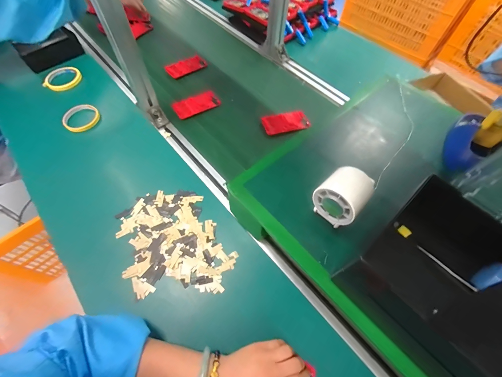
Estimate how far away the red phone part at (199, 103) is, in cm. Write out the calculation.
Opposite edges: (175, 112), (216, 96)
True size ≈ 12.3 cm
Size in the image = √((216 − 175)² + (112 − 96)²) = 44 px
Focal length ≈ 240 px
Depth = focal length × true size ÷ size in the image = 240 × 12.3 ÷ 44 = 67.1 cm
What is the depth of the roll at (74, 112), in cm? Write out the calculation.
Opposite edges: (61, 118), (100, 118)
True size ≈ 10.0 cm
Size in the image = 100 − 61 = 39 px
Depth = focal length × true size ÷ size in the image = 240 × 10.0 ÷ 39 = 61.5 cm
